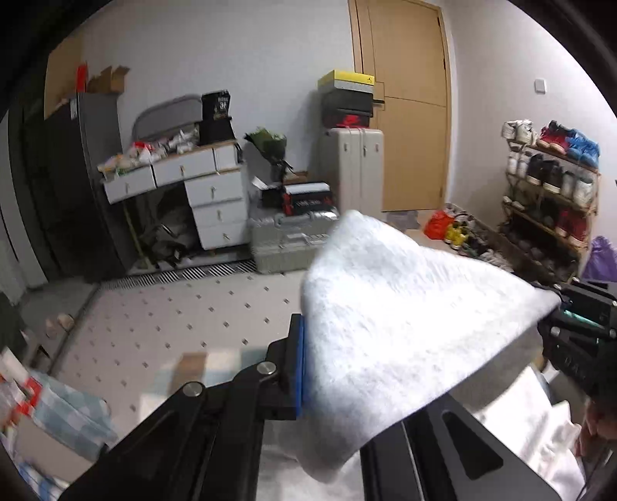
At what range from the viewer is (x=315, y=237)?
1208 millimetres

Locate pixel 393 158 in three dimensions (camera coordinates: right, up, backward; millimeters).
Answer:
(707, 865, -1713)

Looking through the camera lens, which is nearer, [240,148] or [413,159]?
[240,148]

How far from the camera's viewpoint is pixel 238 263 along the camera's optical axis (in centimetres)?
141.9

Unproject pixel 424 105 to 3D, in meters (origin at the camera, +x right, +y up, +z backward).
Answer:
(0.971, 1.320, -1.466)

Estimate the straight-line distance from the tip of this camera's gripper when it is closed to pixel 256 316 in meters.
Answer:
0.96

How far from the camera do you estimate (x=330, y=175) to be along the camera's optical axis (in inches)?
54.48

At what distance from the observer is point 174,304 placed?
1.12 m

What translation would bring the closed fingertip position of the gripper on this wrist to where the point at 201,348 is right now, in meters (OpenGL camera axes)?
(-0.445, -0.324, -0.753)

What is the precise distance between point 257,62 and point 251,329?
5.500ft

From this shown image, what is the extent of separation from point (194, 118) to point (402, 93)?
1559 millimetres

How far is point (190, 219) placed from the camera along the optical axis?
1.41 m

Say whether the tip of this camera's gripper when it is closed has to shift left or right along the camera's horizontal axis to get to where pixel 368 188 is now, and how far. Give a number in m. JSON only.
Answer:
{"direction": "right", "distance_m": 0.363}

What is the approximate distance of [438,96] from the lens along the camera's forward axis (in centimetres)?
142.0

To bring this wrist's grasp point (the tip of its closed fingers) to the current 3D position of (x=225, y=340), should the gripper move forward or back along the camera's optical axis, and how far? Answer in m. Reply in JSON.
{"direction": "forward", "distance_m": 0.795}

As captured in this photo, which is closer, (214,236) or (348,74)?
(348,74)

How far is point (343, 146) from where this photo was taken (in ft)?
3.80

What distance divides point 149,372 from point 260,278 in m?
0.76

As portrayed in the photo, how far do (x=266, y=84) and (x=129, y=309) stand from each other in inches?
66.39

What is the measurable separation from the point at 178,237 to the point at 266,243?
26.14 inches

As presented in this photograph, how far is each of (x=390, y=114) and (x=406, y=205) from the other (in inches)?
32.57

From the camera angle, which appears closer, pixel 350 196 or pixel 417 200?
pixel 350 196

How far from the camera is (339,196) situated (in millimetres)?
1322

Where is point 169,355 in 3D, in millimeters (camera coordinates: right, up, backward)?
(-593, -395, -842)

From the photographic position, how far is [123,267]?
1320 millimetres
